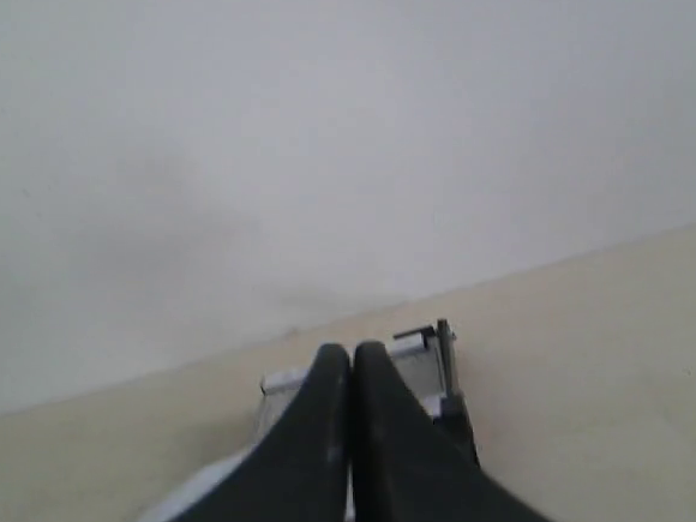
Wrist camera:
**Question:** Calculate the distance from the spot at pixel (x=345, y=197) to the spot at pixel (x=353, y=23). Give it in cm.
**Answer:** 18.2 cm

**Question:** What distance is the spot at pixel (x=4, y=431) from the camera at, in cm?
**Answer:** 80.9 cm

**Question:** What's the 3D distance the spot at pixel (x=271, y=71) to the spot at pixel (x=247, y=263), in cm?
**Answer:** 22.7 cm

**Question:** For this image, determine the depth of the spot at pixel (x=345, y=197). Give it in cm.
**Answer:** 64.8 cm

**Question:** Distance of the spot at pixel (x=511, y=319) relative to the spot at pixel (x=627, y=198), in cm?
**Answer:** 18.2 cm

